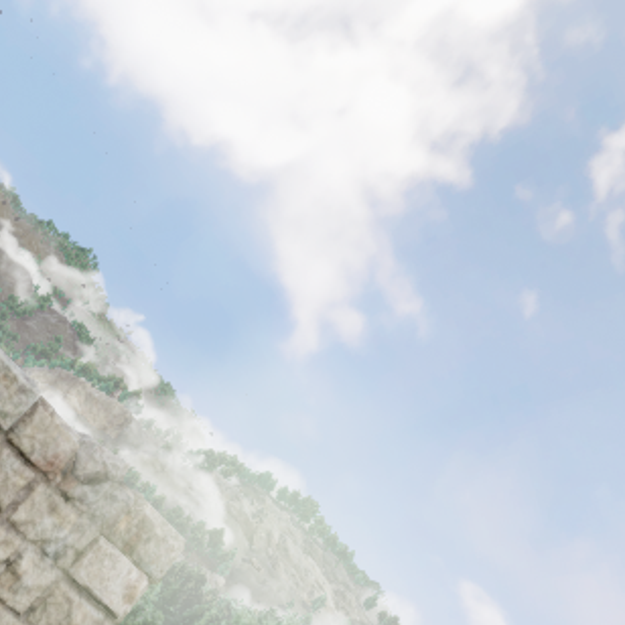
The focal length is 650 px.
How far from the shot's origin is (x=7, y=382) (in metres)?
4.94

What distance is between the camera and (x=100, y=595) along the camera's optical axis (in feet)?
17.6

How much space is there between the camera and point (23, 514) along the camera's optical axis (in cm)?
503

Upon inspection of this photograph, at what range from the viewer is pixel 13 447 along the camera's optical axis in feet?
16.4

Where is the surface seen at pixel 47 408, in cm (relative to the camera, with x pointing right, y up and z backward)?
(-217, -78, -519)

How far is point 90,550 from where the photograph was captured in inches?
209

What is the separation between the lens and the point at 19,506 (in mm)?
5012

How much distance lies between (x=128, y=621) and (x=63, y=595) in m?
43.2

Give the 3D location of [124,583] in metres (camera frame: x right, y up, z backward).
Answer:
(-1.62, -2.31, -5.50)

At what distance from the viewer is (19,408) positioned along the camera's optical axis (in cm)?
499

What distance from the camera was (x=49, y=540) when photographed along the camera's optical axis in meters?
5.16

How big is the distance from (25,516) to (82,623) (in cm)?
107

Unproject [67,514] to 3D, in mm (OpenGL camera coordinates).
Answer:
(-2021, -1652, -5255)

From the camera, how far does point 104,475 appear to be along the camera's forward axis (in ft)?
17.6
